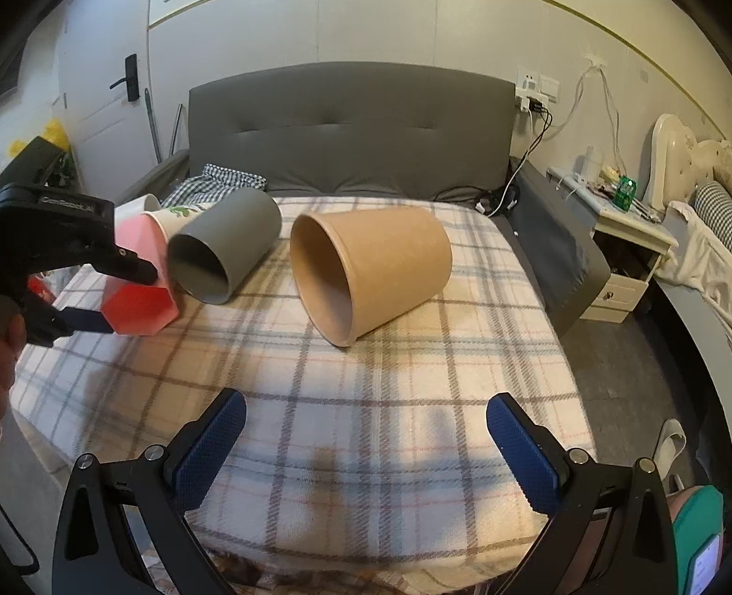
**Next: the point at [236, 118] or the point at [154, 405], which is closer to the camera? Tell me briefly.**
The point at [154, 405] is the nearer one.

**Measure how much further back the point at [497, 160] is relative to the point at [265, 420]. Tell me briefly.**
The point at [497, 160] sits 25.2 in further back.

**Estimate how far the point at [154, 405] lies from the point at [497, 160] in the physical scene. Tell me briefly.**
That's roughly 39.5 in.

